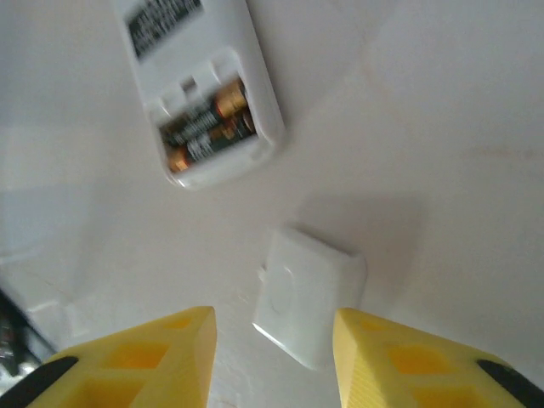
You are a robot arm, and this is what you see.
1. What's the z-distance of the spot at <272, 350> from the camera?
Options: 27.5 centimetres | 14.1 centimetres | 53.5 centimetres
14.1 centimetres
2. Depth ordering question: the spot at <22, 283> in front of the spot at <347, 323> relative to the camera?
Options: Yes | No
No
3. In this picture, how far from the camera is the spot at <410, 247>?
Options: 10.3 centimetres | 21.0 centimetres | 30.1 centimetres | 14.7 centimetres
10.3 centimetres
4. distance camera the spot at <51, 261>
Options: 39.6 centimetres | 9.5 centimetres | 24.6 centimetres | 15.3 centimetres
24.6 centimetres
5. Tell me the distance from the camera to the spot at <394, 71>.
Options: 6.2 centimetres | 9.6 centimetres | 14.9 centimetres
9.6 centimetres
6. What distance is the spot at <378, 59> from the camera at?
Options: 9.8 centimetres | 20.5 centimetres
9.8 centimetres
